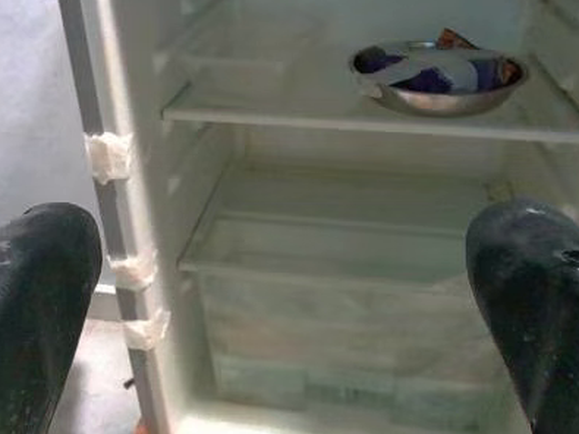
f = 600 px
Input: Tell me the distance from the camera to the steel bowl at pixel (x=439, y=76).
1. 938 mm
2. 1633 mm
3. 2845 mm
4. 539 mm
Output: 4. 539 mm
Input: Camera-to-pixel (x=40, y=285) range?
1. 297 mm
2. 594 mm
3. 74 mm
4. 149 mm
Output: 3. 74 mm
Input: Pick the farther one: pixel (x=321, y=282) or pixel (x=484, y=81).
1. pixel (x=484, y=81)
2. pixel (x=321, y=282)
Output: 2. pixel (x=321, y=282)
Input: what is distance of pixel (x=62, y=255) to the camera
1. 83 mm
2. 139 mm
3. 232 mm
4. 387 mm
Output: 1. 83 mm
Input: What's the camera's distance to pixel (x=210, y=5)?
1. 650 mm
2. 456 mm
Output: 1. 650 mm
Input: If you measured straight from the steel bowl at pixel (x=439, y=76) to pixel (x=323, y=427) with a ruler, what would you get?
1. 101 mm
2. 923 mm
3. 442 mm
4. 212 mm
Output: 3. 442 mm
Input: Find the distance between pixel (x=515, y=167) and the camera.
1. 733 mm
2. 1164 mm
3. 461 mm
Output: 1. 733 mm
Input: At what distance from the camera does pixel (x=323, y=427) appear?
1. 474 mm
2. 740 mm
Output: 2. 740 mm
